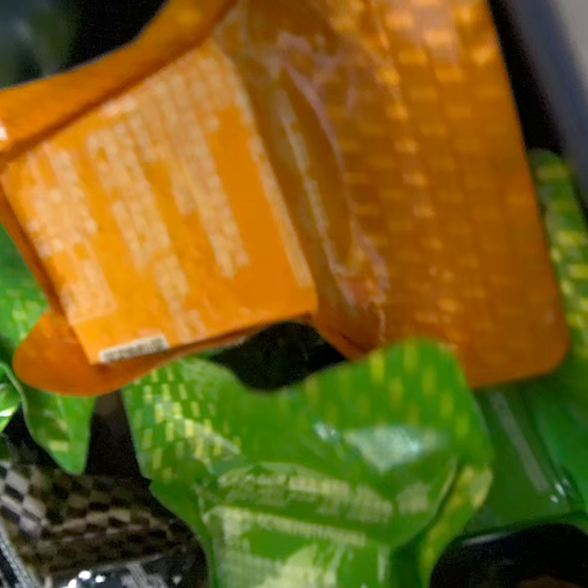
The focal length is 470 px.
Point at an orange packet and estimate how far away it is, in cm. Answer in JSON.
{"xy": [320, 24], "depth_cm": 5.7}
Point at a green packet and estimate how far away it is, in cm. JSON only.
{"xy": [325, 482], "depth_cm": 7.3}
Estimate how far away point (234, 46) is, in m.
0.06
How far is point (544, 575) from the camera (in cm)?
10.3
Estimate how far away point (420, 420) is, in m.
0.07
